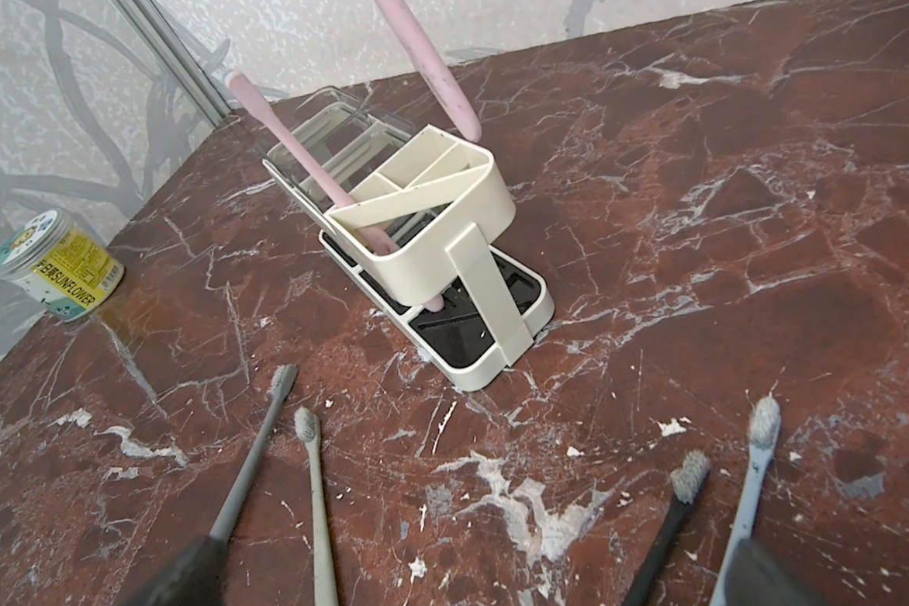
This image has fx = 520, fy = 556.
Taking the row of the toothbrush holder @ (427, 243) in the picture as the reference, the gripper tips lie below it.
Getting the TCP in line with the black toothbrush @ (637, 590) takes 70 mm right and 126 mm down.
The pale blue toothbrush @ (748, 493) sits 182 mm from the gripper's fingertips.
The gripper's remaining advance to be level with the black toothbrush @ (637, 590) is 77 mm.
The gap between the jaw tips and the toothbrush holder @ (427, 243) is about 167 mm.
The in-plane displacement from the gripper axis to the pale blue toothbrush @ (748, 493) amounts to 119 mm right and 96 mm down.
